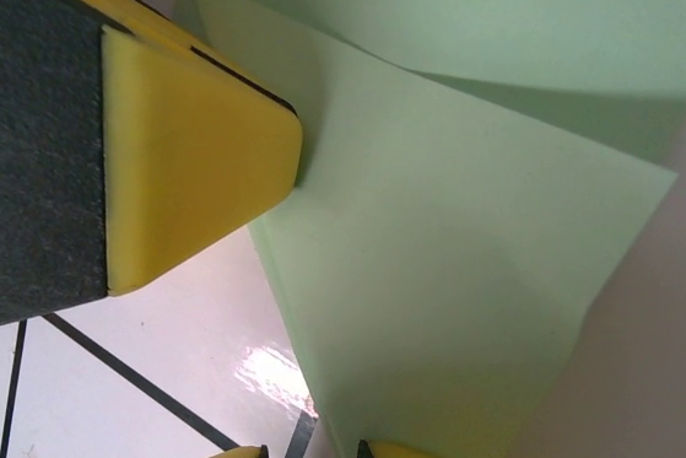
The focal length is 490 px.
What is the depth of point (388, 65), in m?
0.09
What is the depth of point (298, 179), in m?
0.10
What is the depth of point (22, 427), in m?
0.16
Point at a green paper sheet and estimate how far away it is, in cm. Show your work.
Pixel: (442, 248)
Endpoints: (312, 390), (437, 83)
Span in pixels = sqrt((437 - 312)^2 + (390 - 83)^2) = 331 px
Physical span: about 6.2 cm
Distance = focal length * physical span / span in pixels = 490 * 6.2 / 331 = 9.2 cm
